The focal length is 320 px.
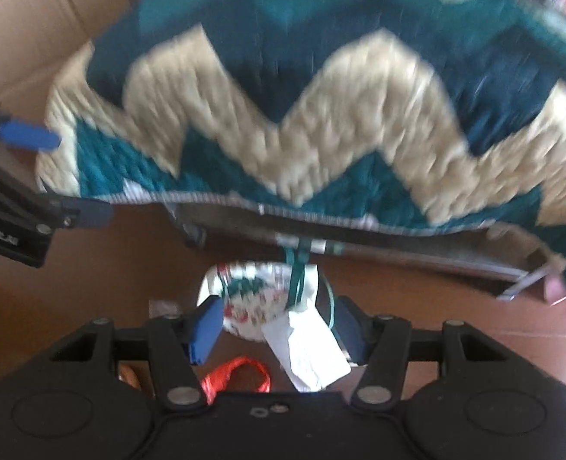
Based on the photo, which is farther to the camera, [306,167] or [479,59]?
[306,167]

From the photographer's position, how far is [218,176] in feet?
1.042

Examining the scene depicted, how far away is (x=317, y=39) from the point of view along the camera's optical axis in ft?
0.675

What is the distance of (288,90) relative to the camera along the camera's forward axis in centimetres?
20.8

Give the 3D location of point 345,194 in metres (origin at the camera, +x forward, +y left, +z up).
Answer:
(0.292, -0.058, 0.033)

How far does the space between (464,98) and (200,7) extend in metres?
0.260

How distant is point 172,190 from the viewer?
14.87 inches

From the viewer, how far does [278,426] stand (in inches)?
1.98

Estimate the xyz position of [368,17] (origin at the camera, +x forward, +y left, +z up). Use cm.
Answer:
(21.6, -7.0, 17.3)

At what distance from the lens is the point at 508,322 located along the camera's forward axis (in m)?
0.439

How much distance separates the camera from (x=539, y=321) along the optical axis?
426 millimetres

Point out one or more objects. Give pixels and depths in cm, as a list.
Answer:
- printed bag (257,291): 51.9 cm
- bed (329,106): 20.9 cm
- red scrap (235,379): 46.7 cm

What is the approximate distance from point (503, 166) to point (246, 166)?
0.217 meters

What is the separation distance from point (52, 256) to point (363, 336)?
2.595 feet

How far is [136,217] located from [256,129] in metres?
0.489

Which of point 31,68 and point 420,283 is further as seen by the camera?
point 31,68

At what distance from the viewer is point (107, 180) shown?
1.145 ft

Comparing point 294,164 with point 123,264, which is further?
point 123,264
